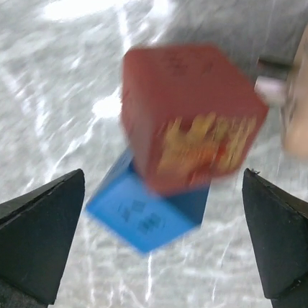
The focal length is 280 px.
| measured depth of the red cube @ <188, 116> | 4.4 in |
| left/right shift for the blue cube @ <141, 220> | 0.6 in to the left |
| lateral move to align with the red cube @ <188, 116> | 0.5 in to the right |
